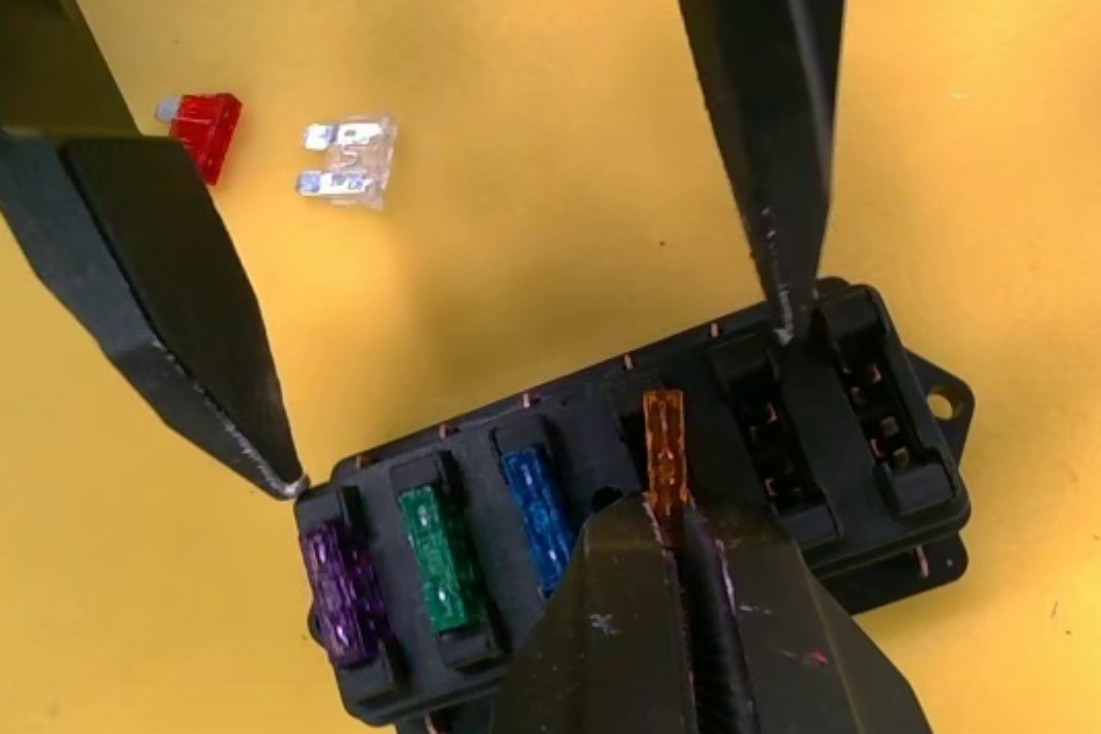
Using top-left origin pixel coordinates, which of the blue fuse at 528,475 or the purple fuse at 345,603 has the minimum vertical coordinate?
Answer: the blue fuse
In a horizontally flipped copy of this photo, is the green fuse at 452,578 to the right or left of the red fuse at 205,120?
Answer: left
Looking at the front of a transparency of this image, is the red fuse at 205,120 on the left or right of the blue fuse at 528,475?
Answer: left
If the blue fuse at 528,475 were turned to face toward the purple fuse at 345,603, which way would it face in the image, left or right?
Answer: left
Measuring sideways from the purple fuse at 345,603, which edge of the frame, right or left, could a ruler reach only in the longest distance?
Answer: right
